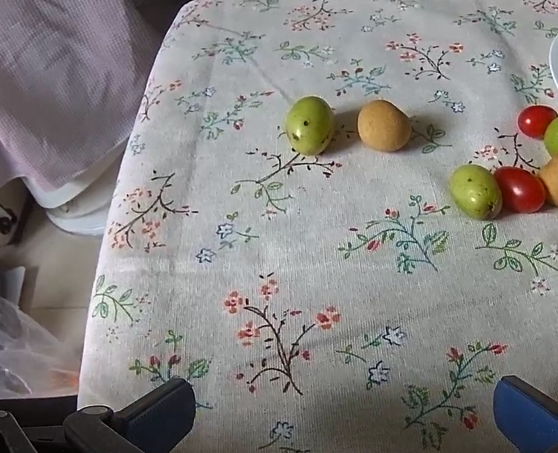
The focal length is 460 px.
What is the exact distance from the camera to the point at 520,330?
17.6 centimetres

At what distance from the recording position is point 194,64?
34.3cm

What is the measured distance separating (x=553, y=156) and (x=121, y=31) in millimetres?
476

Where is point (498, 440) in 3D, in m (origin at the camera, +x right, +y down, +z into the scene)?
(0.085, 0.084, 0.152)

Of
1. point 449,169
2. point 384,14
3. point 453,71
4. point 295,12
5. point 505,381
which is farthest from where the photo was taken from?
point 295,12

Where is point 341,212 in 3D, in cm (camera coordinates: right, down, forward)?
(3.2, -0.7, 23.4)

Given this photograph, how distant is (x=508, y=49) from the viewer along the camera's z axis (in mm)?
287

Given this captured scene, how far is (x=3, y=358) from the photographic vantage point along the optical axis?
17.35 inches

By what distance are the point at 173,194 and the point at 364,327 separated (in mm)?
137

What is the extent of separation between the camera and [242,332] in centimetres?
20.6

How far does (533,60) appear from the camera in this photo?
27.8 cm

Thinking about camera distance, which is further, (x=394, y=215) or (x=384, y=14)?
(x=384, y=14)

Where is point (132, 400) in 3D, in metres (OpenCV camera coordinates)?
(-0.069, 0.077, 0.193)

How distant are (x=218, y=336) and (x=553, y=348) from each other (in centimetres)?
15.1

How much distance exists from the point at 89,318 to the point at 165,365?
6.0cm

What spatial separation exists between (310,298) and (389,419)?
66mm

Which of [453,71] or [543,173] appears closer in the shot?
[543,173]

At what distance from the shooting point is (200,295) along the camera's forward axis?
22.2 cm

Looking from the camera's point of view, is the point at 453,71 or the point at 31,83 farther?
the point at 31,83

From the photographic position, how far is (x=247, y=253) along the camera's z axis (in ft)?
0.76

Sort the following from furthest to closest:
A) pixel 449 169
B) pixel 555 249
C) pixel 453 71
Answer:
1. pixel 453 71
2. pixel 449 169
3. pixel 555 249

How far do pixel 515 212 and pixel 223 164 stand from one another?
16.6cm

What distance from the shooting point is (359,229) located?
0.729 ft
